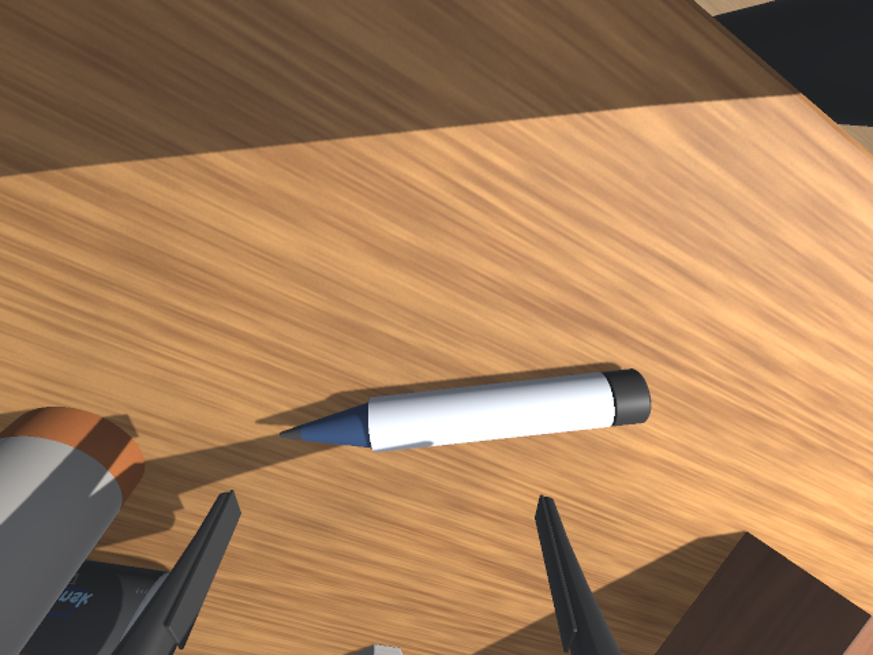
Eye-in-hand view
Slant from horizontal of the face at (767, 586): 90 degrees
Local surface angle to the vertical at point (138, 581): 32 degrees
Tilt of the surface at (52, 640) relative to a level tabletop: 82 degrees
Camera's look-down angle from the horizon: 61 degrees
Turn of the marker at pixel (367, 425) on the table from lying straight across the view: 6 degrees
